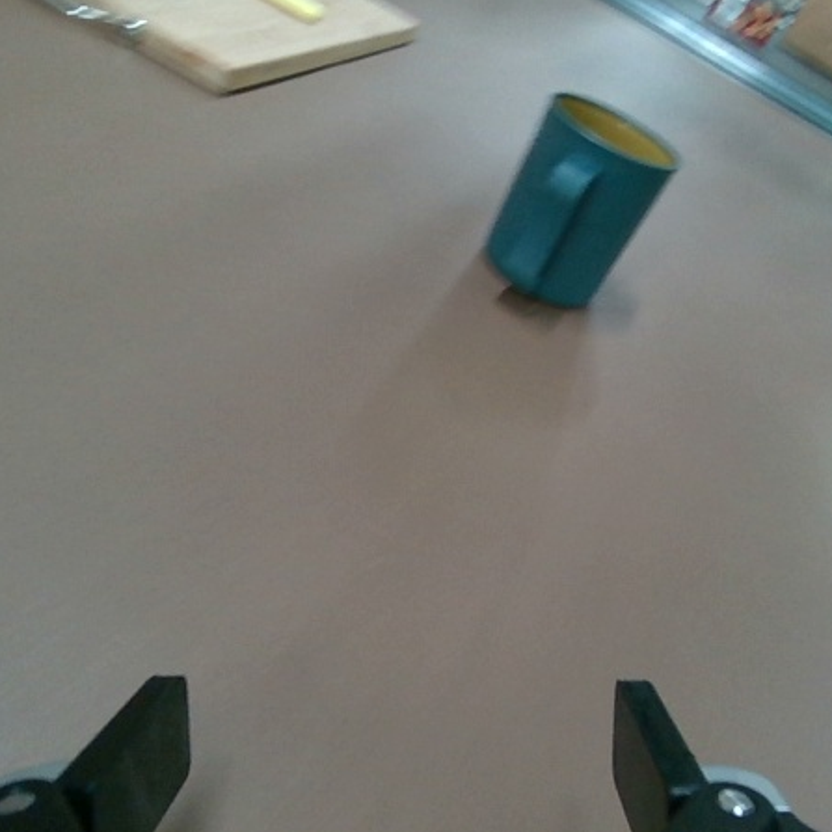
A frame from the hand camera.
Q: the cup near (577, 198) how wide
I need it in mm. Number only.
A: 73
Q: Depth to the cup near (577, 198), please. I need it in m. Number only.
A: 0.37
